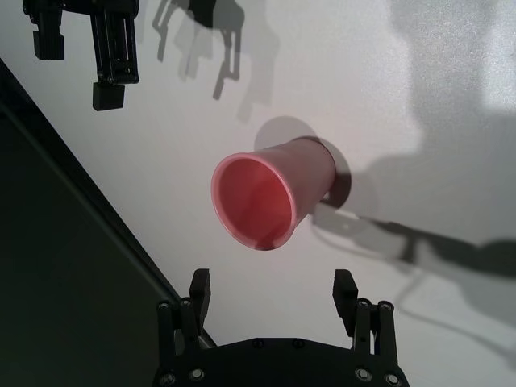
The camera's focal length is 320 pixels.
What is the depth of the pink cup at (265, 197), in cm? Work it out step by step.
Real span ≈ 9.2 cm
Endpoints: (215, 210), (332, 182)
Span in the image = √((332 - 215)² + (210 - 182)²) = 120 px
Depth = focal length × real span / span in the image = 320 × 9.2 / 120 = 24.5 cm
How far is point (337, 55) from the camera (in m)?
0.22
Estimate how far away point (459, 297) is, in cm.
22.9
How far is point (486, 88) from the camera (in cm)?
18.1
